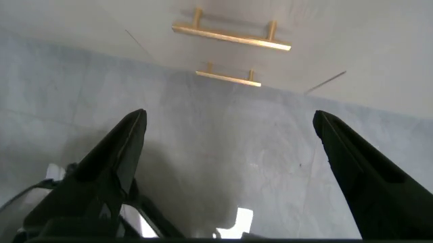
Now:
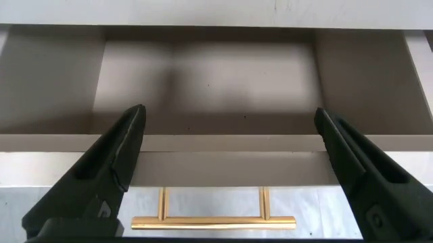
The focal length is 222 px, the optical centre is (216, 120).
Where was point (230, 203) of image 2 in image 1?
[236, 125]
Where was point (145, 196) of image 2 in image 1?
[165, 104]
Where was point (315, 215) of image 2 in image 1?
[307, 151]
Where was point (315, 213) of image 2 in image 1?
[308, 149]
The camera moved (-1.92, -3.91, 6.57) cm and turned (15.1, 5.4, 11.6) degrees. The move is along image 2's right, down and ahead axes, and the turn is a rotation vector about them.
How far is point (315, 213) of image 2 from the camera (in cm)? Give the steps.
Same point in image 1: (308, 149)
Lens distortion: small
With the camera's turn undone = (308, 149) rotated by (-15.1, -5.4, -11.6) degrees = (299, 191)
Shift in y = 191 - 213 = -22 px
Pixels from centre = 191 - 120 = 71 px
Depth = (focal length * move down - pixels from centre * move ahead) / shift = (222 * (-3.91) - 71 * 6.57) / (-22) = (-868.02 - 466.47) / (-22) = -1334.49 / (-22) = 60.7 cm
